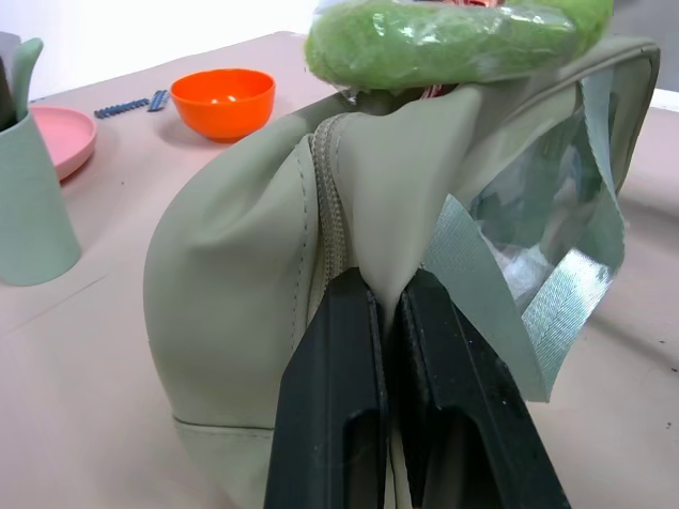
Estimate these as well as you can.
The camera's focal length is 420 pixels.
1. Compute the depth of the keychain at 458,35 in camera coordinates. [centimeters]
10.3 centimeters
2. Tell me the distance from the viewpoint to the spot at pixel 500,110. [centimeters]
11.9 centimeters
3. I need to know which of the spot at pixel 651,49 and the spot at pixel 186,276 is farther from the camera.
the spot at pixel 651,49
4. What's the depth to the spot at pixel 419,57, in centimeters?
10.5 centimeters
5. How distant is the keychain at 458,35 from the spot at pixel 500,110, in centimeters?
2.6 centimeters
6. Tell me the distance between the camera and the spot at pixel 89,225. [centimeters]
33.8 centimeters
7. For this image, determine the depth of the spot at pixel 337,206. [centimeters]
10.0 centimeters
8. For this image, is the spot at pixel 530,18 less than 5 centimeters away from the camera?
no
